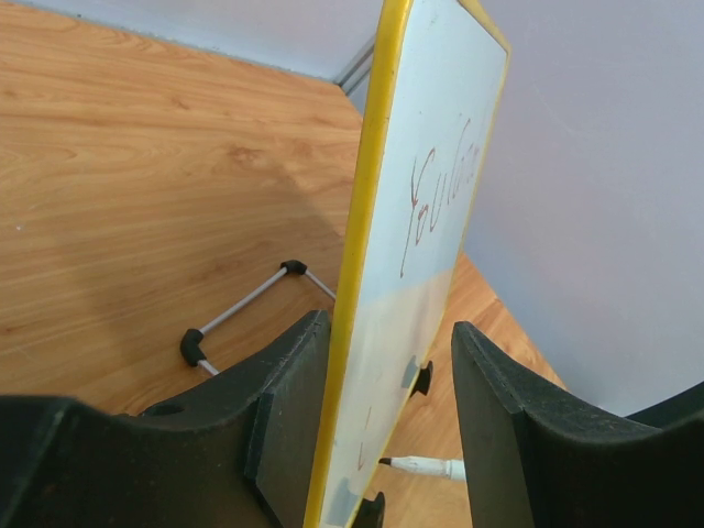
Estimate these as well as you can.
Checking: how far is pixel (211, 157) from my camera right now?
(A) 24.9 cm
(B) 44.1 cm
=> B
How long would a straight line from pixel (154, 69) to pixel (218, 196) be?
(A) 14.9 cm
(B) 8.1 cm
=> A
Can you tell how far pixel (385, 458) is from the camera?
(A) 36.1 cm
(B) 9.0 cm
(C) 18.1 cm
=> A
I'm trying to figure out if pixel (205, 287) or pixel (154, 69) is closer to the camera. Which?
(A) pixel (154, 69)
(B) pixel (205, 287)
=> B
